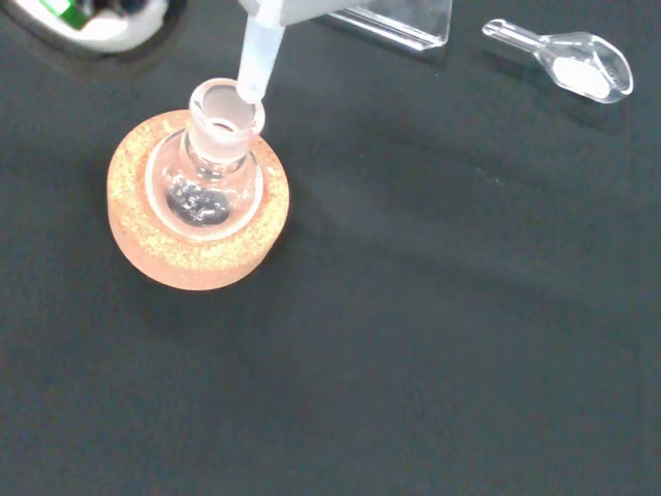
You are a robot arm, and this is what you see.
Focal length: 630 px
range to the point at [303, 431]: 28.7 cm
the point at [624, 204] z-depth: 39.7 cm
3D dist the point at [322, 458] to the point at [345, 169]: 14.8 cm
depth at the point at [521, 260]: 35.8 cm
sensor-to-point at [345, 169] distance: 34.0 cm
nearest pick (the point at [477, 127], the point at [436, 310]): the point at [436, 310]
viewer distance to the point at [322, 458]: 28.6 cm
